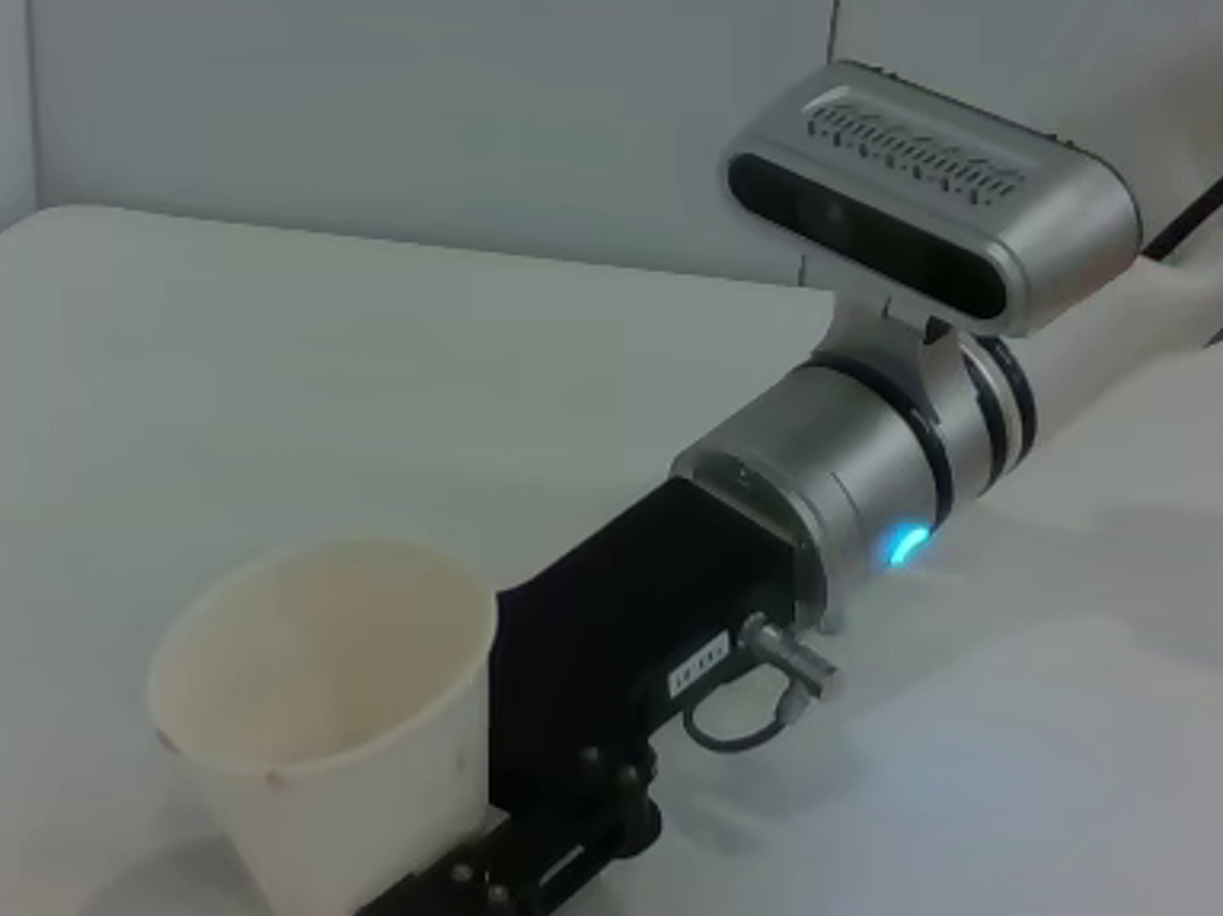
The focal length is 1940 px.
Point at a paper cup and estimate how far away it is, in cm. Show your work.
Location: (327, 722)
Endpoints: (259, 560), (446, 853)
Apparent span = sqrt((446 - 259)^2 + (853 - 560)^2) = 348 px
Real span: about 7.9 cm
Distance from the camera = focal length * real span / apparent span = 1940 * 7.9 / 348 = 44.0 cm
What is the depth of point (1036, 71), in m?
0.838
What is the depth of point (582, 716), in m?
0.434
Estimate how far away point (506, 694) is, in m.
0.441
